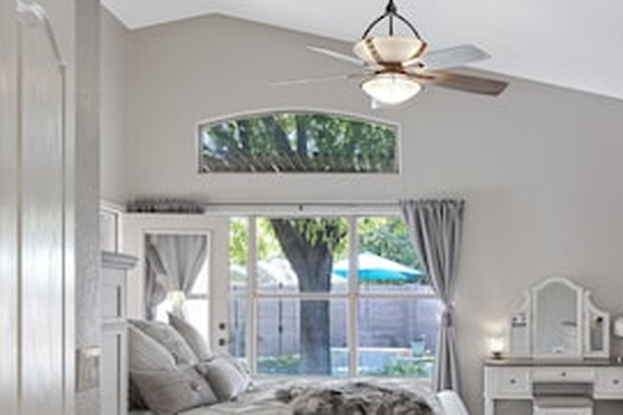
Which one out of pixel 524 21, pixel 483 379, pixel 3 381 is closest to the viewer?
pixel 3 381

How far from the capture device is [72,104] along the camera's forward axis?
200 centimetres

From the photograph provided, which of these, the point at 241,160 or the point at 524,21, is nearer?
the point at 524,21

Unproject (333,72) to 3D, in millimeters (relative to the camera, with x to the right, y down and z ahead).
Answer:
(221, -1180, 7544)

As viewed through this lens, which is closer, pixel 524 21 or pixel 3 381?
pixel 3 381

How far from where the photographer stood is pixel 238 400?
4279mm

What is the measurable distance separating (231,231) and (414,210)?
1599 millimetres

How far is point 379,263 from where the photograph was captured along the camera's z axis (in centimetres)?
725

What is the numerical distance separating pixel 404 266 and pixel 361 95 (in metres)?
1.51

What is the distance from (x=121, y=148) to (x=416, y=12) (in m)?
2.85

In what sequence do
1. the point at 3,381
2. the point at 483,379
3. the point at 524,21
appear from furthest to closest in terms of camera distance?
the point at 483,379, the point at 524,21, the point at 3,381

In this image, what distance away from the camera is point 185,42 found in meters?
7.55

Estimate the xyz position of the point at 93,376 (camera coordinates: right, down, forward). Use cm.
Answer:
(-62, 50, 249)

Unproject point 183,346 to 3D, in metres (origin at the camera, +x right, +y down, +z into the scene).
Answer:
(-0.68, 0.77, 4.62)

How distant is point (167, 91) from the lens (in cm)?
751

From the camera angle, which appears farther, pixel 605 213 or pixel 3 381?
pixel 605 213

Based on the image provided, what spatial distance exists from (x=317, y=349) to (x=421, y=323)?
3.08 feet

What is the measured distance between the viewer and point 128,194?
743 cm

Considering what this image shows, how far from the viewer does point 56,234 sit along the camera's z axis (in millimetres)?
1821

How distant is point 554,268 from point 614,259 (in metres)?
0.52

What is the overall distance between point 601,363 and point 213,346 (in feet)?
10.6

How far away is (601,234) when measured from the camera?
6880 mm

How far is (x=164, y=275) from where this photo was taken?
7.15m
